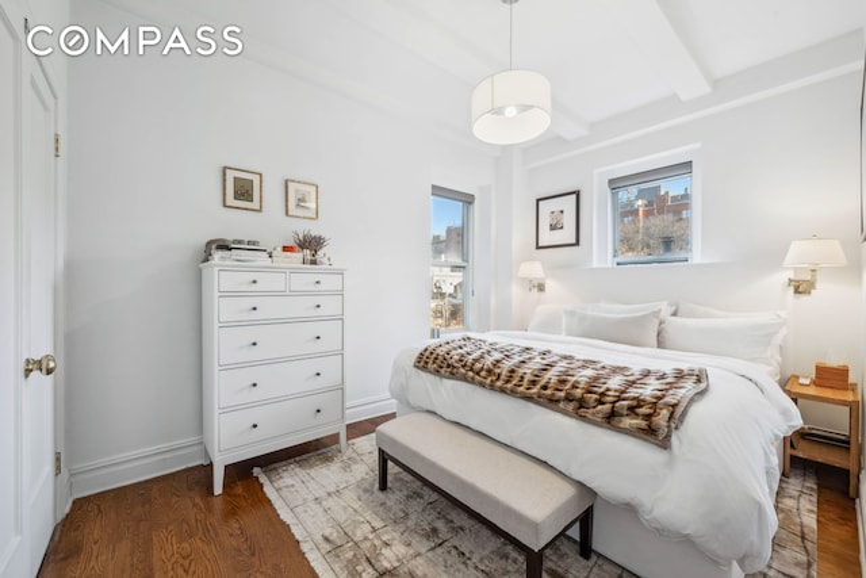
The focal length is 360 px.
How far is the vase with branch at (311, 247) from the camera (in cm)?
250.8
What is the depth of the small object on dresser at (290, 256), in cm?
229.5
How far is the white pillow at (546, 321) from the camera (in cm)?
335.4
